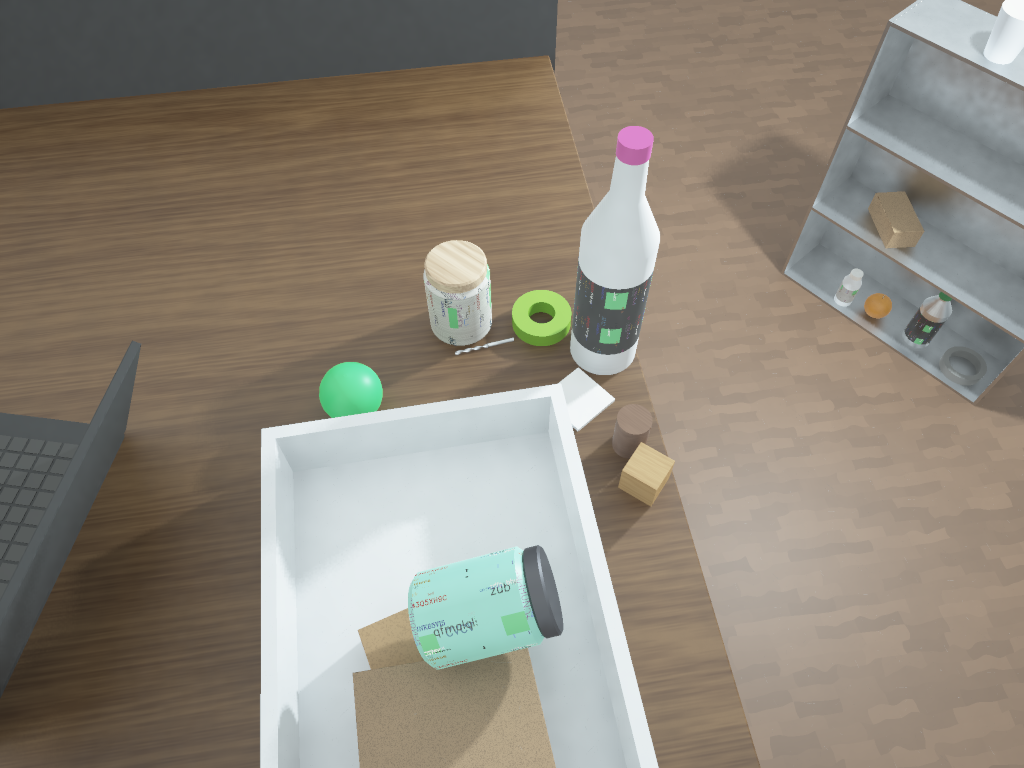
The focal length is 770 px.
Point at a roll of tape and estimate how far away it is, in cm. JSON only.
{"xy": [541, 330], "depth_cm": 89.1}
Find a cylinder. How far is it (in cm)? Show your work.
Location: (631, 429)
Edge pixels: (623, 457), (638, 405)
Apparent span = sqrt((638 - 623)^2 + (457 - 405)^2) = 54 px
Actual span: about 5.9 cm
Depth = focal length * actual span / apparent span = 770 * 5.9 / 54 = 84.1 cm
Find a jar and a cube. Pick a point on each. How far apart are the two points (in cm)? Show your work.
Jar: pixel (458, 292), depth: about 82.2 cm
Cube: pixel (646, 474), depth: about 76.7 cm
Difference across the image: about 26.7 cm
Depth difference = 82.2 - 76.7 = 5.5 cm
Straight-line distance = sqrt(difference across the image^2 + depth difference^2) = sqrt(26.7^2 + 5.5^2) = 27.3 cm
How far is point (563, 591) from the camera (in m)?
0.74
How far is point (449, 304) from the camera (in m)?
0.83
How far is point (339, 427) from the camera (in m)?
0.76
